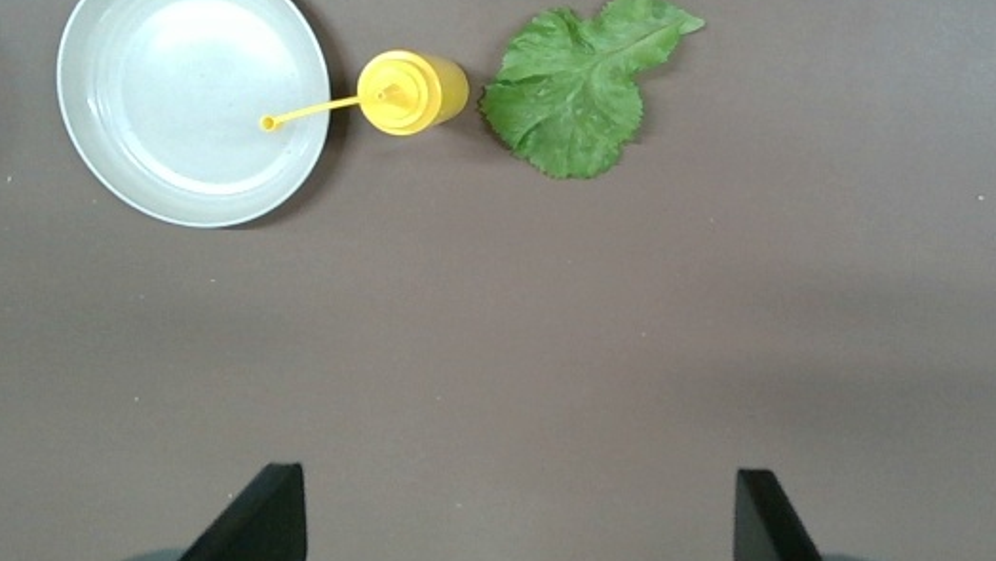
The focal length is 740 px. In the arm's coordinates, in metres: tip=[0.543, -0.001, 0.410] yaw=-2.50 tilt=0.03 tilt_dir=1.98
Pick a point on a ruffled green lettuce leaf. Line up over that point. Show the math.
Ruffled green lettuce leaf: pixel (580, 88)
Where the gripper would land: (559, 216)
Error right in the image ≈ 0.017 m
Error up in the image ≈ 0.097 m
Image right, in the arm's axes = (cos(yaw), sin(yaw)) = (cos(-2.50), sin(-2.50)) = (-0.801, -0.598)
Image up, in the arm's axes = (-sin(yaw), cos(yaw)) = (0.598, -0.801)
Move = error right × image right + error up × image up = 0.017 × (-0.801, -0.598) + 0.097 × (0.598, -0.801) = (0.044, -0.088) m
New position = tip + move = (0.543, -0.001) + (0.044, -0.088) = (0.587, -0.089) m
Distance to move = √(0.044² + (-0.088)²) = 0.098 m
Lined up to begin with (within 0.02 m)? 0.098 ≥ 0.02, so no
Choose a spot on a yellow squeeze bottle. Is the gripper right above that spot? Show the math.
Yellow squeeze bottle: pixel (407, 94)
Where the gripper would land: (559, 216)
Error right in the image ≈ -0.080 m
Error up in the image ≈ 0.092 m
Image right, in the arm's axes = (cos(yaw), sin(yaw)) = (cos(-2.50), sin(-2.50)) = (-0.801, -0.598)
Image up, in the arm's axes = (-sin(yaw), cos(yaw)) = (0.598, -0.801)
Move = error right × image right + error up × image up = -0.080 × (-0.801, -0.598) + 0.092 × (0.598, -0.801) = (0.119, -0.026) m
New position = tip + move = (0.543, -0.001) + (0.119, -0.026) = (0.662, -0.027) m
Distance to move = √(0.119² + (-0.026)²) = 0.122 m
Lined up (within 0.02 m)? 0.122 ≥ 0.02, so no
